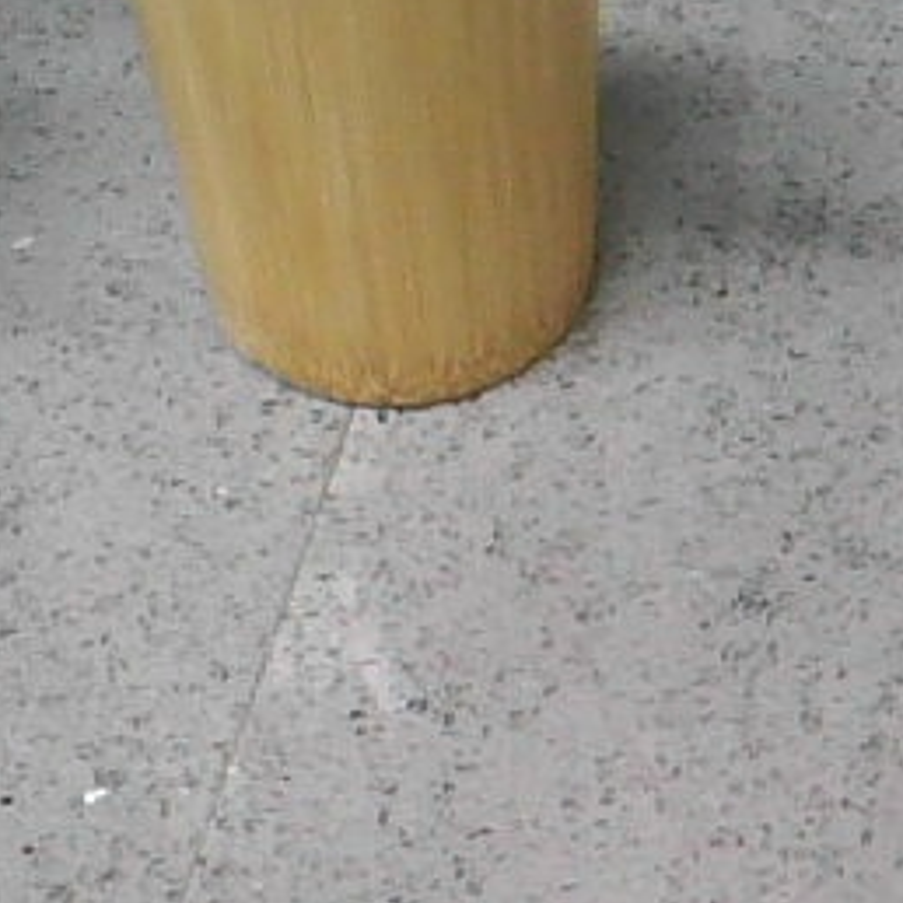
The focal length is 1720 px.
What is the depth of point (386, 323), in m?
0.32
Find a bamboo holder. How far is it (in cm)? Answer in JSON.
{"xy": [365, 15], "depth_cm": 26.4}
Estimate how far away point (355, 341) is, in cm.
32.3
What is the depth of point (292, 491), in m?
0.33
